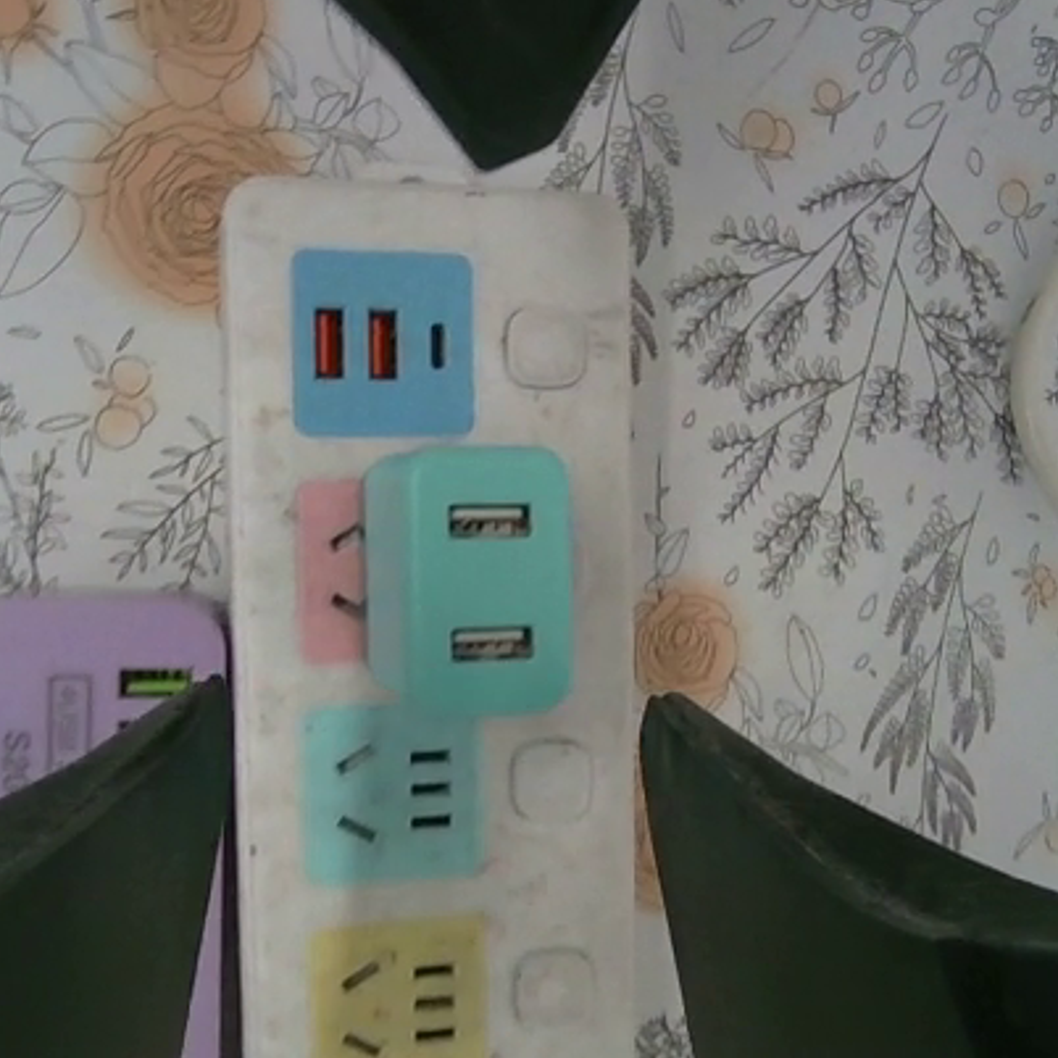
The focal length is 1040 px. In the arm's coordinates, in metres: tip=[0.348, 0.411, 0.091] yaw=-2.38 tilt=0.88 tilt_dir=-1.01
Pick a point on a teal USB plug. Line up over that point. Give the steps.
Teal USB plug: at (475, 582)
Where the gripper would land: (433, 711)
Offset right in the picture ≈ 0.007 m
Offset up in the picture ≈ 0.019 m
Picture right, in the arm's axes = (cos(yaw), sin(yaw)) = (cos(-2.38), sin(-2.38)) = (-0.724, -0.690)
Picture up, in the arm's axes = (-sin(yaw), cos(yaw)) = (0.690, -0.724)
Move = offset right · picture right + offset up · picture up = 0.007 · (-0.724, -0.690) + 0.019 · (0.690, -0.724) = (0.008, -0.019) m
New position = tip + move = (0.348, 0.411) + (0.008, -0.019) = (0.356, 0.392) m
Distance to move = √(0.008² + (-0.019)²) = 0.021 m
Lined up before the move (within 0.02 m)? 0.021 ≥ 0.02, so no
